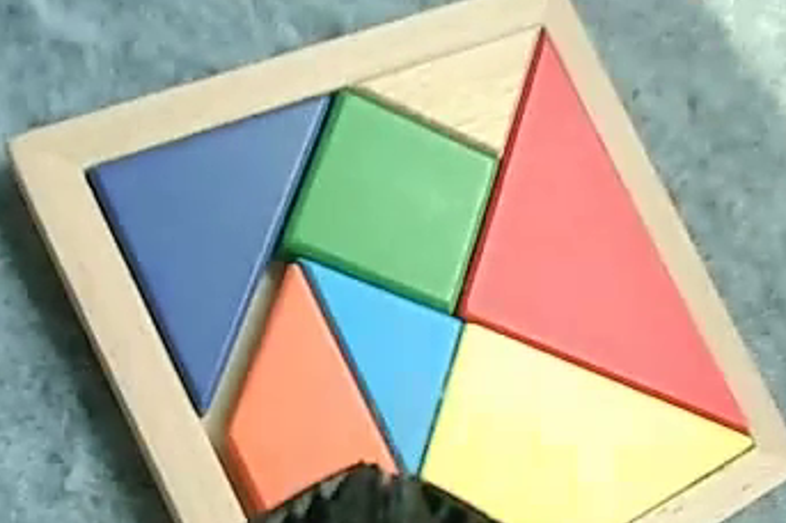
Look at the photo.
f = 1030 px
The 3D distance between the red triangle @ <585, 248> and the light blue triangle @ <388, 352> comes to 5.0cm.
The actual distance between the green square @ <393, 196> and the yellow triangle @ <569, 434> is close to 5.8cm.
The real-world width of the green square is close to 3.6cm.
